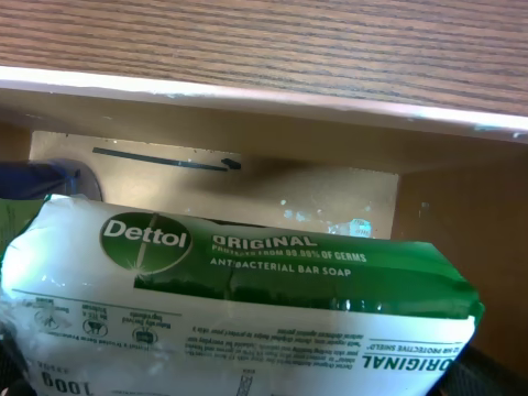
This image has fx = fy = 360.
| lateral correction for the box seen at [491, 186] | 7.1 centimeters right |
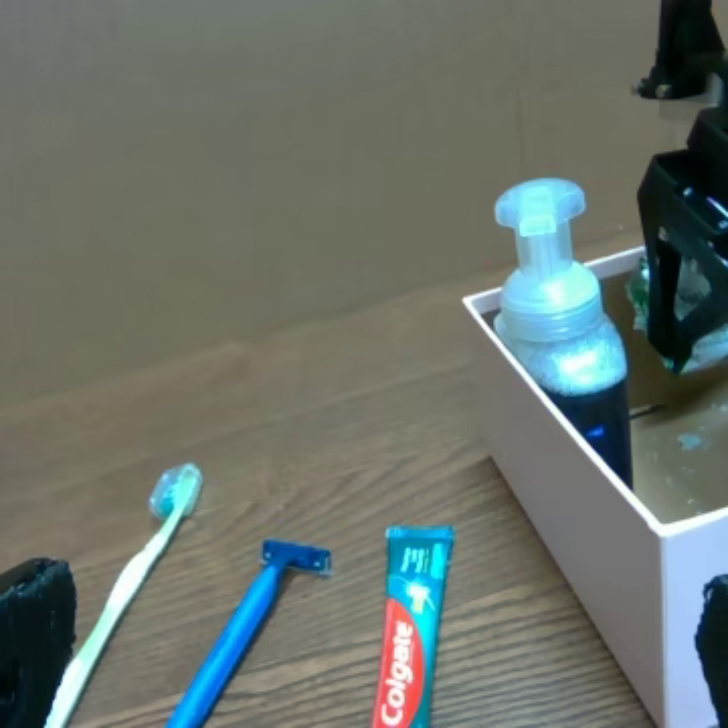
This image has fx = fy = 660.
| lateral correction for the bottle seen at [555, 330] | 7.0 centimeters right |
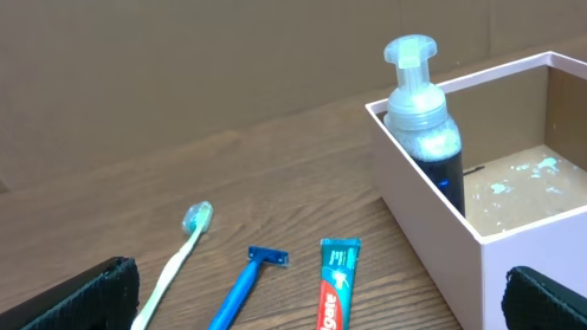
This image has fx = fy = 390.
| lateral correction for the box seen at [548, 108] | 22.9 centimeters right |
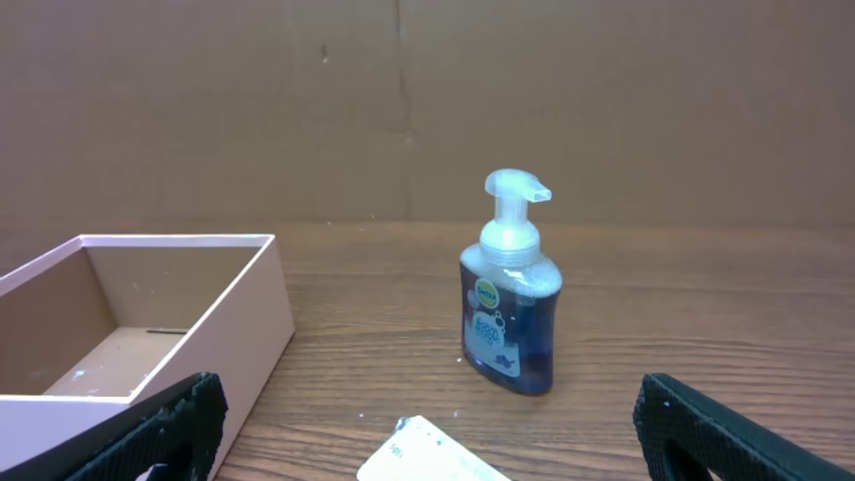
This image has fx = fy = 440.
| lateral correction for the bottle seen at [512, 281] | 6.1 centimeters right |
